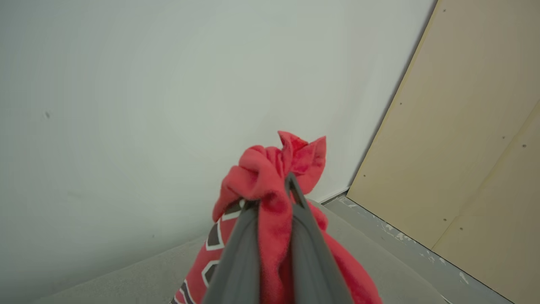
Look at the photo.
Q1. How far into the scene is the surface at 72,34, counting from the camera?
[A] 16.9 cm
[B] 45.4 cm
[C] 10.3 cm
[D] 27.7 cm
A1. D

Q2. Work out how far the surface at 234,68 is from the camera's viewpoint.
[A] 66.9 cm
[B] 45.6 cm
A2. B

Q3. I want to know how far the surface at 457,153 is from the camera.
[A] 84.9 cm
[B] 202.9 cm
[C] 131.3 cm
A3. A

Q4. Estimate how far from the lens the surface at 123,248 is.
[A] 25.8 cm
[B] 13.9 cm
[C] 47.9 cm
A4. C

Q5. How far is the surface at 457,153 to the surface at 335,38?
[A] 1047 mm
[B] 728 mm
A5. B

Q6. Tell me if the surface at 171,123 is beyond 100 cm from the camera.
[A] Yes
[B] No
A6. B

